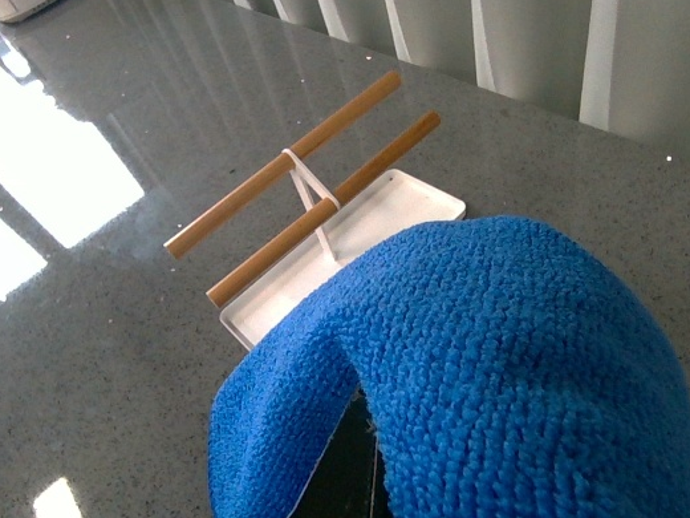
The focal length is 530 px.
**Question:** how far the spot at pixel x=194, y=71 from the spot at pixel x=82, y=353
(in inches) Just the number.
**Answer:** 22.8

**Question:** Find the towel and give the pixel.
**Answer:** x=520, y=371

